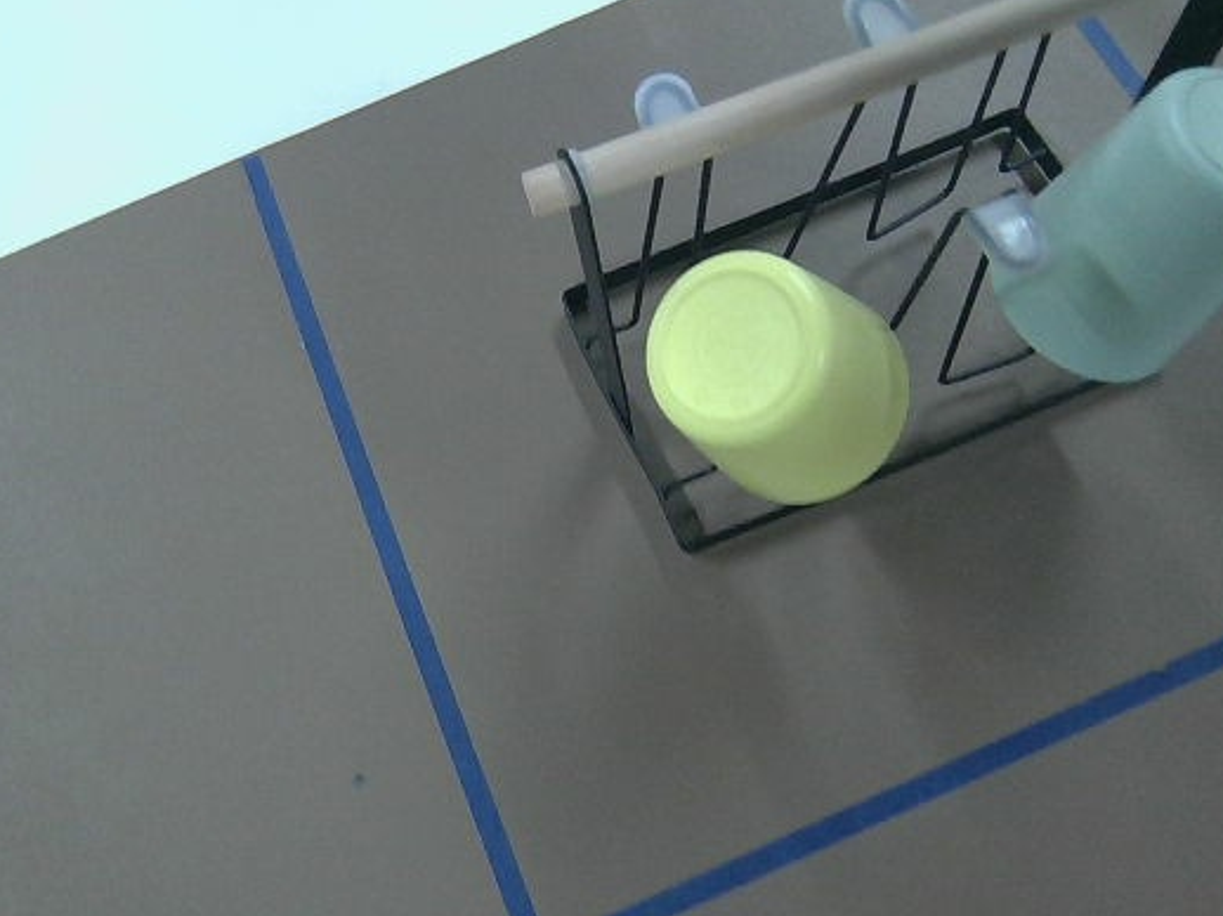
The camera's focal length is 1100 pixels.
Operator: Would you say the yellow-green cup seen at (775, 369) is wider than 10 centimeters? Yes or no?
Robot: no
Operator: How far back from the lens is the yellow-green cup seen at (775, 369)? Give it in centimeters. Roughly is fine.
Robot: approx. 32 centimeters
